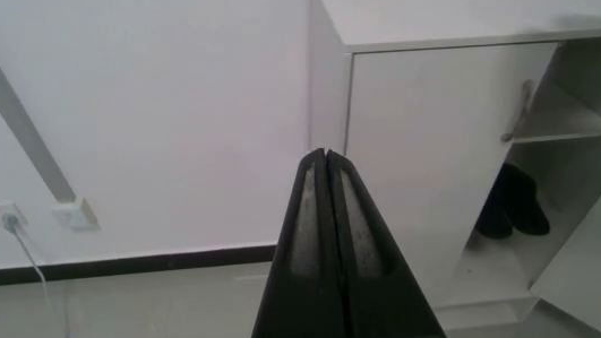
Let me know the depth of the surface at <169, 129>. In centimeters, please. 73.4 centimeters
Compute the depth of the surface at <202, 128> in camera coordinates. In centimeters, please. 74.0 centimeters
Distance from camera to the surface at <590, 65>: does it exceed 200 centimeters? no
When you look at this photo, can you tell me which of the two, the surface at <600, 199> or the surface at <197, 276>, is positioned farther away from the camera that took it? the surface at <197, 276>
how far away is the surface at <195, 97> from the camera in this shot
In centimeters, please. 69.6 centimeters
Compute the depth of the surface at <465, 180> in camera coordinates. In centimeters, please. 53.8 centimeters
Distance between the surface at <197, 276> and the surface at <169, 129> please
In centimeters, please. 45.9 centimeters
